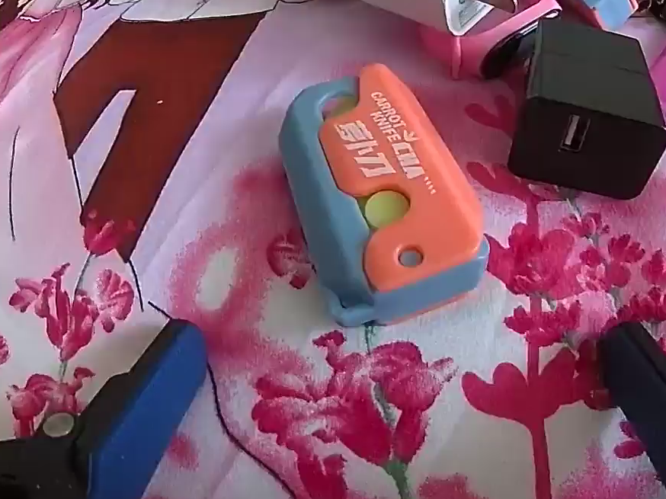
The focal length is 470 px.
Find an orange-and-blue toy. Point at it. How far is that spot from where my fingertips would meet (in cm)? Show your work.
Where the fingertips would meet: at (400, 314), depth ≈ 13.1 cm
Orange-and-blue toy: at (389, 209), depth ≈ 10.5 cm
Forward = object depth − fingertip depth = 10.5 − 13.1 = -2.6 cm
Right of the fingertips ≈ -0.3 cm
Down from the fingertips ≈ -3.1 cm
Total distance = √(forward² + right² + down²) = √((-2.6)² + (-0.3)² + (-3.1)²) = 4.1 cm
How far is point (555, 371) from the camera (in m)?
0.099
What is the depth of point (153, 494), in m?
0.078
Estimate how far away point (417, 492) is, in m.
0.083
